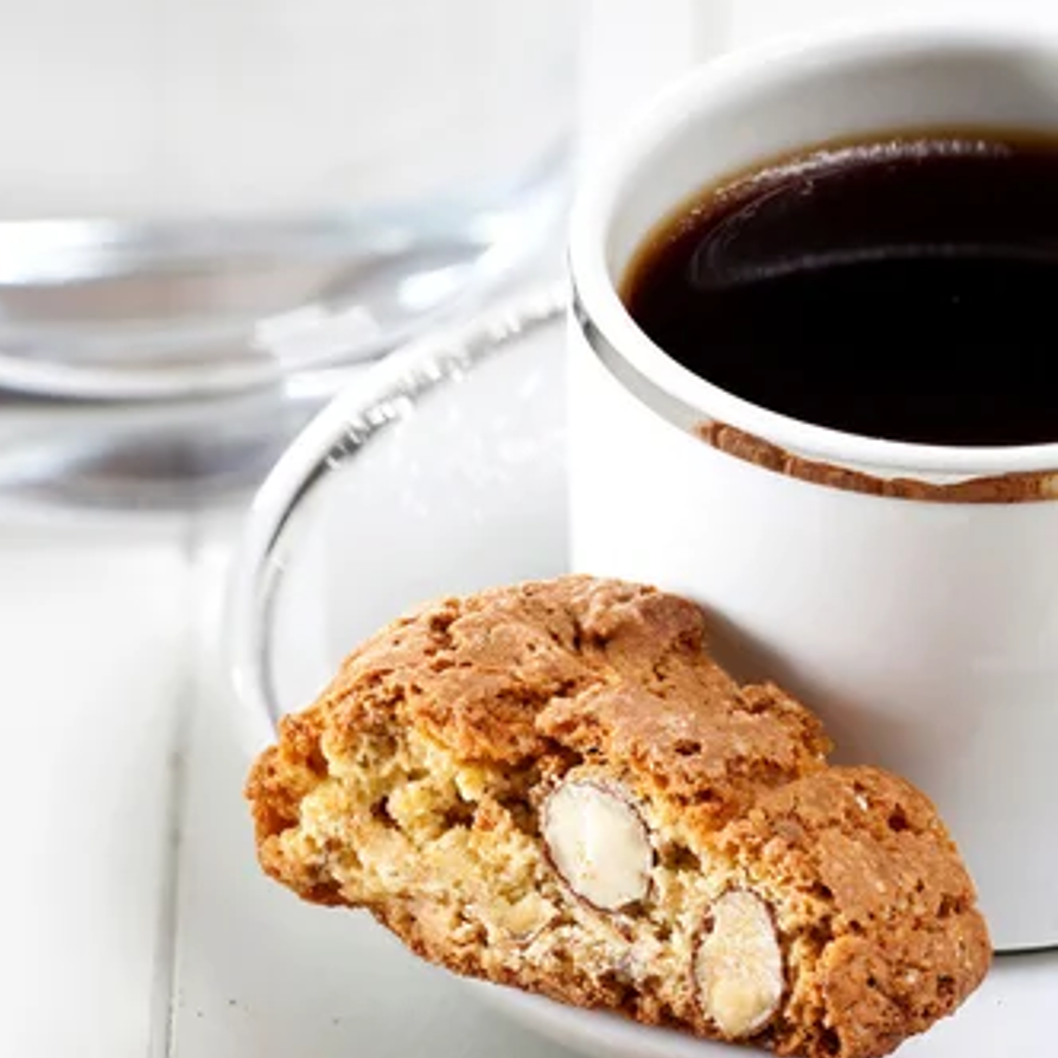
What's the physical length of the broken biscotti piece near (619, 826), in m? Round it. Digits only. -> 0.05
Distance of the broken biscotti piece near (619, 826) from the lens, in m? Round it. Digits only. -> 0.36
